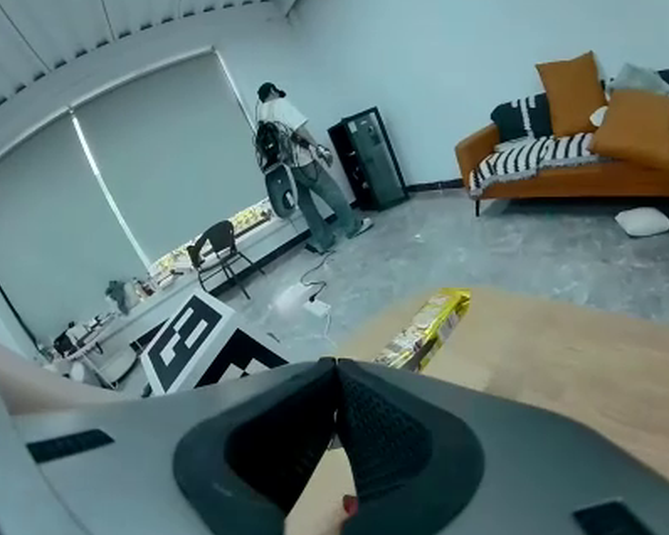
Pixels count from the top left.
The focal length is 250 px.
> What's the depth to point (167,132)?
2.12 metres
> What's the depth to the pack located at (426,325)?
0.27 metres
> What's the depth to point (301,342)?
1.34 metres
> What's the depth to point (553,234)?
1.06 metres
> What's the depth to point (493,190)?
1.32 metres
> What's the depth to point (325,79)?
2.52 metres
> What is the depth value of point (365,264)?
1.78 metres
